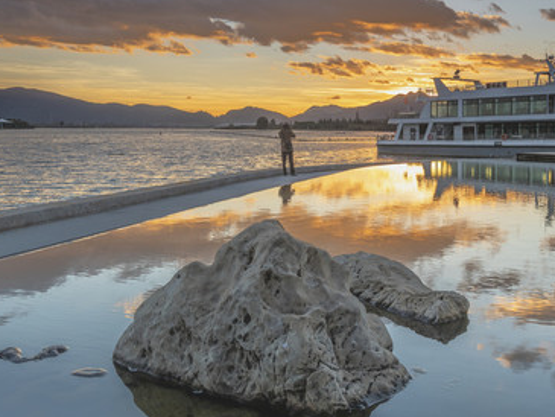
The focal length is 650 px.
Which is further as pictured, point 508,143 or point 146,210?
point 508,143

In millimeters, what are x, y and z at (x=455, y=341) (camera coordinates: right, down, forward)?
(1411, 1053, 5193)

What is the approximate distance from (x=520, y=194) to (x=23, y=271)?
1329cm

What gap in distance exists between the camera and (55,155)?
73.9m

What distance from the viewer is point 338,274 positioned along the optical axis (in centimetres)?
480

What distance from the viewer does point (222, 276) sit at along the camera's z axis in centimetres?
475

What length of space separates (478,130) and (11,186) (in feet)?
109

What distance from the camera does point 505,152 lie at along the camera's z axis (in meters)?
44.0

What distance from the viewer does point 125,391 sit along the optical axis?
13.9ft

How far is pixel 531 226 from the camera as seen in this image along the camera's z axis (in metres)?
11.3

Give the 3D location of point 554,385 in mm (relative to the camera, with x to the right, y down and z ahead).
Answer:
(1811, 1157, 4290)

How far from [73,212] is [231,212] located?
2982 mm

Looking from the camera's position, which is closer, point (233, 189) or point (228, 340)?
point (228, 340)

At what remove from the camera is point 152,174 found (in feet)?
152

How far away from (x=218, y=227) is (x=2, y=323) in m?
5.51

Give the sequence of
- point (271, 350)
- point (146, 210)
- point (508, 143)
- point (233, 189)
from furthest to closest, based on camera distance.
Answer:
1. point (508, 143)
2. point (233, 189)
3. point (146, 210)
4. point (271, 350)

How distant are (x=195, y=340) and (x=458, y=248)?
5.61 metres

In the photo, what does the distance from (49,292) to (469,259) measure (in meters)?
5.07

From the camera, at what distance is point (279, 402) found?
3.98 m

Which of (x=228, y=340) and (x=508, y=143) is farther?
(x=508, y=143)

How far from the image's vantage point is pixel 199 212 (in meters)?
12.9

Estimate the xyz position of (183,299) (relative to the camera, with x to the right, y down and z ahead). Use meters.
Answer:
(-0.66, 0.63, 4.61)

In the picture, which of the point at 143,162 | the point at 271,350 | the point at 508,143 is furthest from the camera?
the point at 143,162
